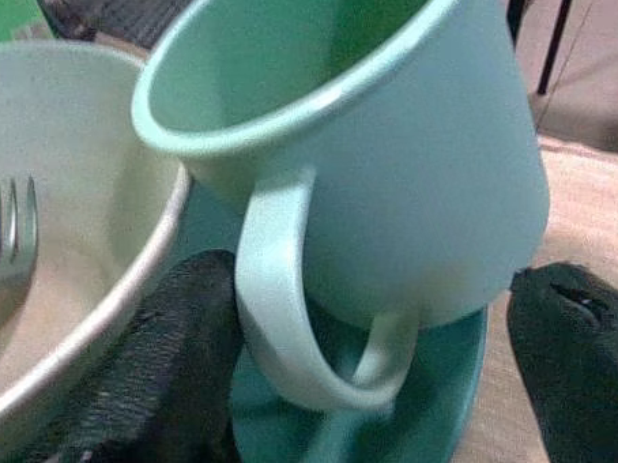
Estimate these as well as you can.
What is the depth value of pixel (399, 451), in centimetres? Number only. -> 12.0
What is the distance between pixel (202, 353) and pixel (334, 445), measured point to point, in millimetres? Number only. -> 70
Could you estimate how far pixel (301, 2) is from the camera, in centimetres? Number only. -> 14.0
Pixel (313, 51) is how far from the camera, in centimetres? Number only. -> 14.7
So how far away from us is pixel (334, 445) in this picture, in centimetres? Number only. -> 13.3
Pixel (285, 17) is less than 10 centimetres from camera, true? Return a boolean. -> False
